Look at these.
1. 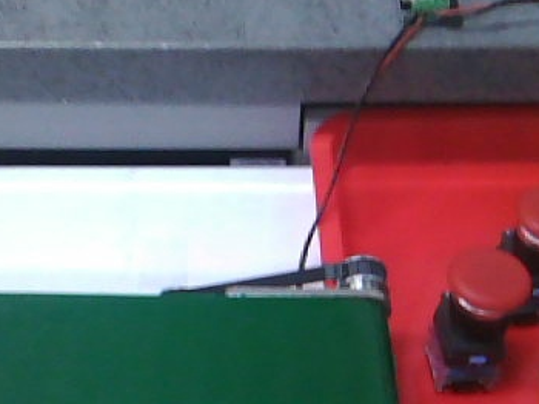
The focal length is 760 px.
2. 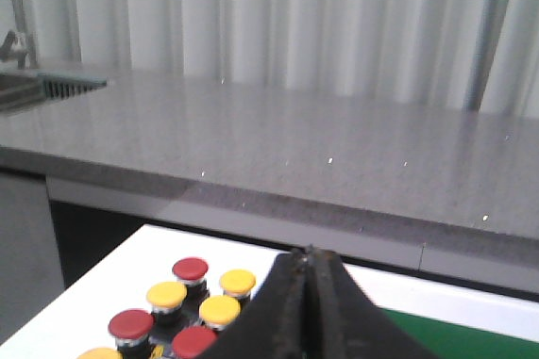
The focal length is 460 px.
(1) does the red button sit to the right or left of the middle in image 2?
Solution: left
